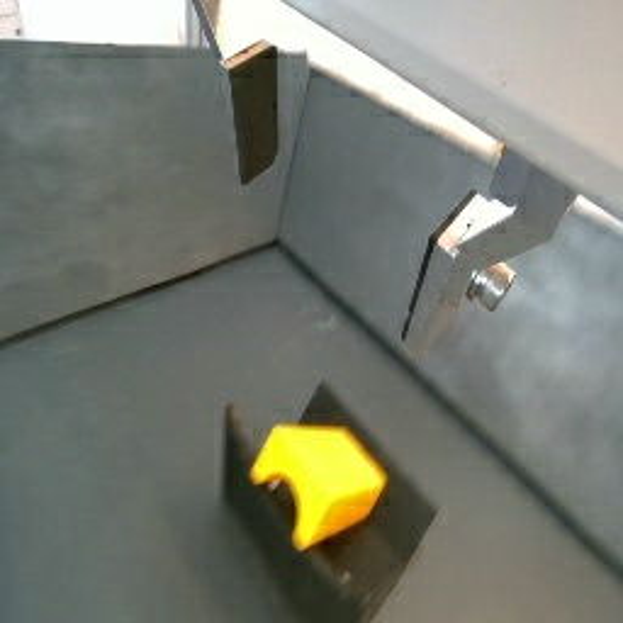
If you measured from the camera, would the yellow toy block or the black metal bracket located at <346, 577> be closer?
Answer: the yellow toy block
